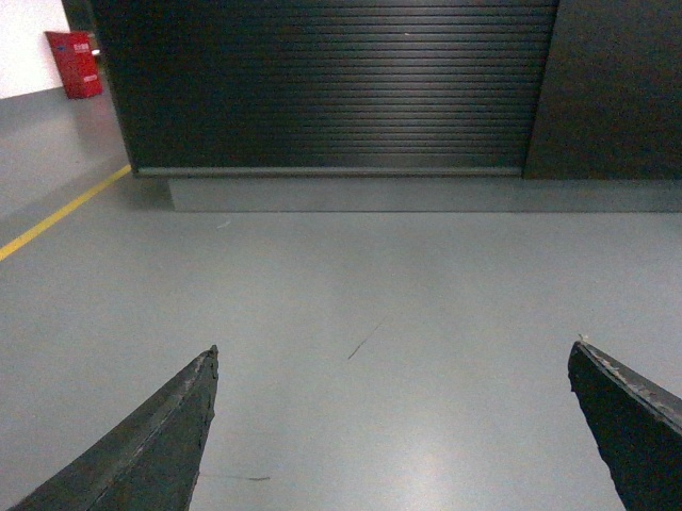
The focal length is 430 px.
Q1. does the camera sit more than 2 m from the surface at (470, 45)
A1. No.

Q2. Say the depth of the surface at (501, 25). I need it in m. Roughly is fine.
A2. About 1.3 m.

Q3. How far back from the lens is the checkout at (331, 86) in m? Roughly is fine.
A3. About 1.4 m.

Q4. camera to the surface at (456, 115) distance pls
I need it in m. Roughly is fine.
A4. About 1.4 m.

